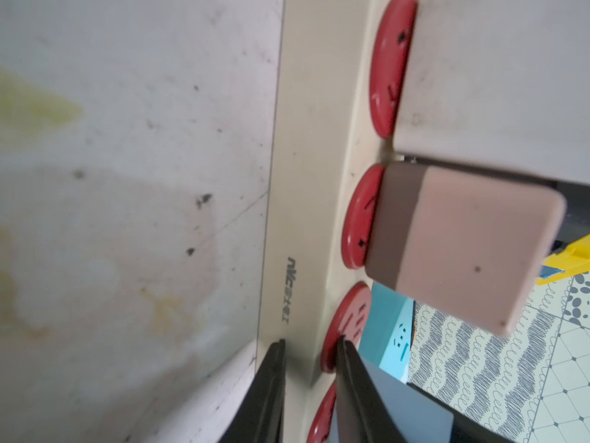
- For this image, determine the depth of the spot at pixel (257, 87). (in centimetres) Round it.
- Estimated at 7 cm.
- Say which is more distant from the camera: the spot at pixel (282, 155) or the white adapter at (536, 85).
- The spot at pixel (282, 155) is more distant.
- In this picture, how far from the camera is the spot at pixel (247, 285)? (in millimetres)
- The spot at pixel (247, 285) sits about 92 mm away.
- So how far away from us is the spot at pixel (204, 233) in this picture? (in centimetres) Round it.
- Around 7 cm.
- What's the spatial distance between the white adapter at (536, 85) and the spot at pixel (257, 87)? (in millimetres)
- Roughly 68 mm in a straight line.
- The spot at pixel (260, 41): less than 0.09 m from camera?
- Yes.
